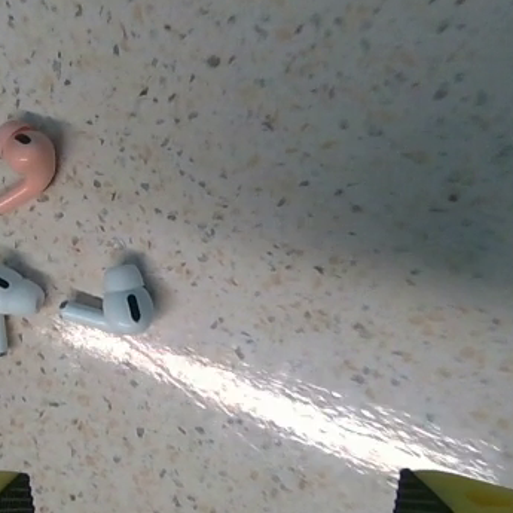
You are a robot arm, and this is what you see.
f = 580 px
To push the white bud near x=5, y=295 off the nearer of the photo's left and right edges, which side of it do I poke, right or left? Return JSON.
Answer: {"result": "right"}
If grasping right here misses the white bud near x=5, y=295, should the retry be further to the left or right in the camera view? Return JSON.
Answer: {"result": "left"}
